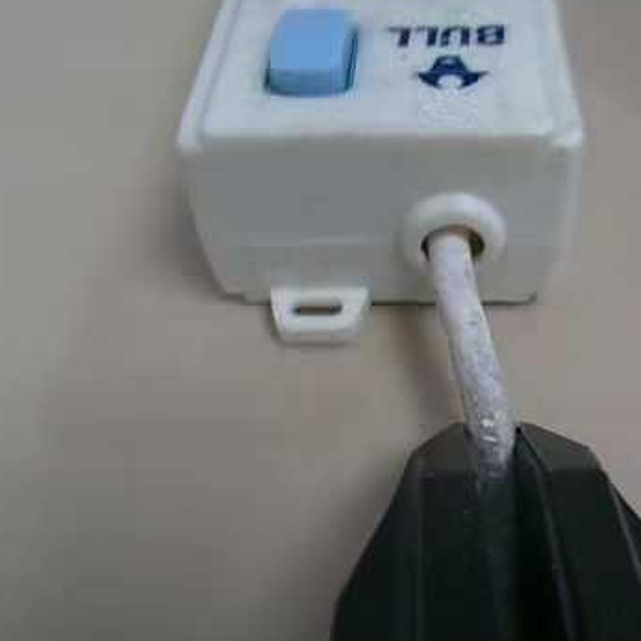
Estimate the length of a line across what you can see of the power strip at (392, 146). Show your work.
Physical size: about 5.6 cm
Endpoints: (178, 146), (582, 146)
Size in pixels = 582 - 178 = 404 px
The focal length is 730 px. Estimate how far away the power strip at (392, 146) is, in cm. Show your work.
Distance = focal length * physical size / size in pixels = 730 * 5.6 / 404 = 10.1 cm
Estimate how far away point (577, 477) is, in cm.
7.7
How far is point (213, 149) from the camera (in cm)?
9.9
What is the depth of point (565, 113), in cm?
10.1
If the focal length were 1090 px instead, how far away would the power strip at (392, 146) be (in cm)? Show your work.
Distance = focal length * physical size / size in pixels = 1090 * 5.6 / 404 = 15.1 cm
